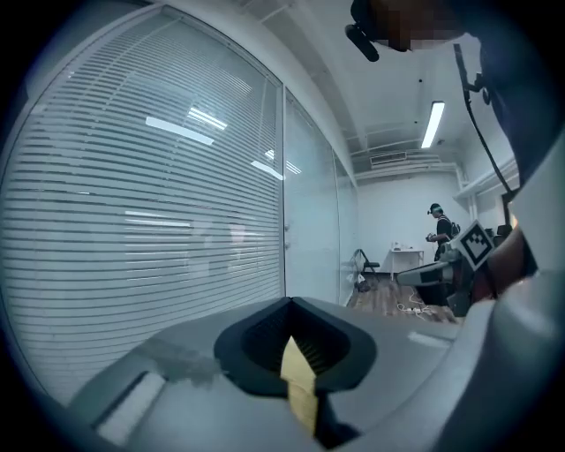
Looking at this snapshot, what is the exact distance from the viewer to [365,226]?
338.5 cm

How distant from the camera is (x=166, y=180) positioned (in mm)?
316

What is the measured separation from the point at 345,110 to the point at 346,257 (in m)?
2.838

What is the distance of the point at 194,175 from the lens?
389 mm

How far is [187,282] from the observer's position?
350 mm

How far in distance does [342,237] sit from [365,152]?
2.837 m

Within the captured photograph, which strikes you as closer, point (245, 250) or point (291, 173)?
point (245, 250)

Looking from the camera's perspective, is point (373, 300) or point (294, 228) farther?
point (373, 300)

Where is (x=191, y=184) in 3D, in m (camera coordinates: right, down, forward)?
(-0.310, -0.139, 0.380)

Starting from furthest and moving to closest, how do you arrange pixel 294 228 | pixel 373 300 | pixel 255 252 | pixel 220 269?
pixel 373 300
pixel 294 228
pixel 255 252
pixel 220 269

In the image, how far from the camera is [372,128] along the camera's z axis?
2.284 m

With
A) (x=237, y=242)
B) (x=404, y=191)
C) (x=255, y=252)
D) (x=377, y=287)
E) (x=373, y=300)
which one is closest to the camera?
(x=237, y=242)

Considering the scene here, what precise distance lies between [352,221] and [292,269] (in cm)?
220.1

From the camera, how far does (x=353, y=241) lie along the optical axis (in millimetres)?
2443

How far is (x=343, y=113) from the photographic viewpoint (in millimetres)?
2130

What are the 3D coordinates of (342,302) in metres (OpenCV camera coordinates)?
(0.826, 1.090, 1.673)

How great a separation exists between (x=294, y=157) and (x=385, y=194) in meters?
3.551

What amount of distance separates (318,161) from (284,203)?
0.801 metres

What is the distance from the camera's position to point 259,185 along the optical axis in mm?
621

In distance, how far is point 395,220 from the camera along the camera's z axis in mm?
2946

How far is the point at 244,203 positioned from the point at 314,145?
1.095 m

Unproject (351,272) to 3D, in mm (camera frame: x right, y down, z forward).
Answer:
(1235, 843, 2222)

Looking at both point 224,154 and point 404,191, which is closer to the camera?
point 224,154
